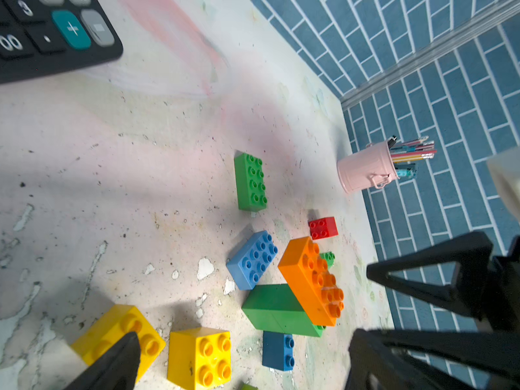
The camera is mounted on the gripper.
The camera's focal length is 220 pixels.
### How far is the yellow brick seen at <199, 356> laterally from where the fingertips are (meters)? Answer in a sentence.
Laterally, the yellow brick seen at <199, 356> lies away from the gripper tips by 0.031 meters left.

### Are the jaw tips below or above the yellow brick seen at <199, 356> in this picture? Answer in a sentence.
The jaw tips appear above the yellow brick seen at <199, 356> in the picture.

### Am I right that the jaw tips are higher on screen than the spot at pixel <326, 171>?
No.

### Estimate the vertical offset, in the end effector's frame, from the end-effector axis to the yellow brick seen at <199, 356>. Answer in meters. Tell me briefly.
Move 0.062 meters down.

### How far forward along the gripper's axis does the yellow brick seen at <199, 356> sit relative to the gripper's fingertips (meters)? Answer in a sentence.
In the pointing direction, the distance still to close between the jaws and the yellow brick seen at <199, 356> is 0.028 meters.

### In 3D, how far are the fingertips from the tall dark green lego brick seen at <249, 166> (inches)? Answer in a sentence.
The tall dark green lego brick seen at <249, 166> lies roughly 7.9 inches from the fingertips.

